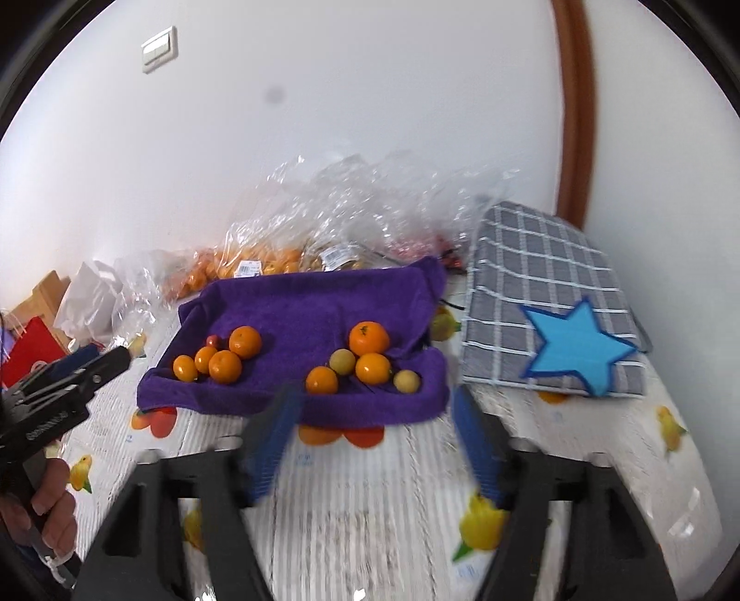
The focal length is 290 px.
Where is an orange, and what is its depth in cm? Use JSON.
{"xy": [368, 336], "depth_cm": 29.5}
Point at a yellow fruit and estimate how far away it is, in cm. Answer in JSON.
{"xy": [342, 359], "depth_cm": 28.5}
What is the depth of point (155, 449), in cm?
22.7
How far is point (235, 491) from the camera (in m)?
0.062
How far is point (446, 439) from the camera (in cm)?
23.6
